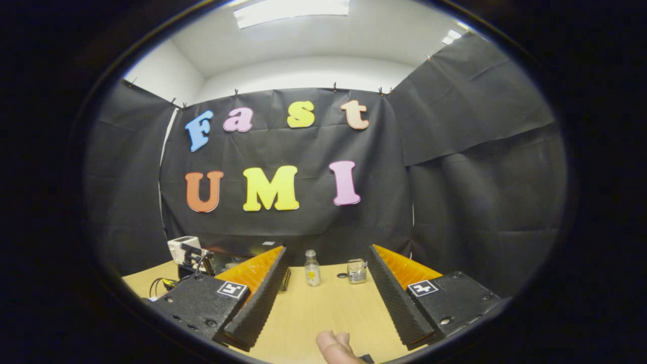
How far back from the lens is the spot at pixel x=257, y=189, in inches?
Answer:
around 35.7 inches
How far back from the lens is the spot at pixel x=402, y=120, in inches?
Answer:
around 36.6 inches
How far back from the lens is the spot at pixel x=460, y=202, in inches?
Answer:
around 20.8 inches
